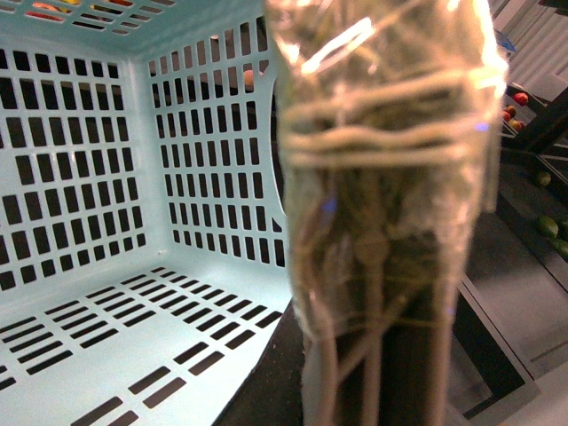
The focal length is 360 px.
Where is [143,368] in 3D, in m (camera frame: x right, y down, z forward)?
(-0.091, 0.098, 0.227)

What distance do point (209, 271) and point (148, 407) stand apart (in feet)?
0.449

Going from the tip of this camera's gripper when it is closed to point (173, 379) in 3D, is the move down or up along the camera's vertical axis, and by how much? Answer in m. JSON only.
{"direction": "down", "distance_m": 0.082}

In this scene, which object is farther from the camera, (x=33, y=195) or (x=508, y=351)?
(x=508, y=351)

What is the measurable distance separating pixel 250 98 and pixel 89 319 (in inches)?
8.40

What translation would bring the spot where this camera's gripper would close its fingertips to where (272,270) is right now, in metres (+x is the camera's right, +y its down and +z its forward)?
(-0.020, 0.027, 0.202)

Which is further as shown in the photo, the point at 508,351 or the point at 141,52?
the point at 508,351

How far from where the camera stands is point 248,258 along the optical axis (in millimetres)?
319

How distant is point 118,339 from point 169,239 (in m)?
0.127

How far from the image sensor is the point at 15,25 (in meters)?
0.248

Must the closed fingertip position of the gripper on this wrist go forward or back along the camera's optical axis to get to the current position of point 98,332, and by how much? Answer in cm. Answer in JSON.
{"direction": "forward", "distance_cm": 15.4}

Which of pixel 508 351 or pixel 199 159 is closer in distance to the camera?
pixel 199 159

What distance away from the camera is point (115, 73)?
30.9 centimetres

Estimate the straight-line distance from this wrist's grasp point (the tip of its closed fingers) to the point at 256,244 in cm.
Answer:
21.0

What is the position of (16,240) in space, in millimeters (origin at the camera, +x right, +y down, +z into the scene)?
(-209, 18, 274)

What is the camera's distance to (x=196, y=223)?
13.35 inches

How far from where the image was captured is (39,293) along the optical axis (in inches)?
11.21

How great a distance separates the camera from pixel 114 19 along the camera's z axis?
0.264 m

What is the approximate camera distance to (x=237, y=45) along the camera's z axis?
270 millimetres

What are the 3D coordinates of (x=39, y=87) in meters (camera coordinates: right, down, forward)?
(-0.186, -0.099, 0.267)

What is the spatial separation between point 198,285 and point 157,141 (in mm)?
140

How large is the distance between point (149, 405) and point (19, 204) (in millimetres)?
185

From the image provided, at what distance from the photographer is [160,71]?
0.306 meters

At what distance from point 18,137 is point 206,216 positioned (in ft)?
0.509

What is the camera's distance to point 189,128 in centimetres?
30.3
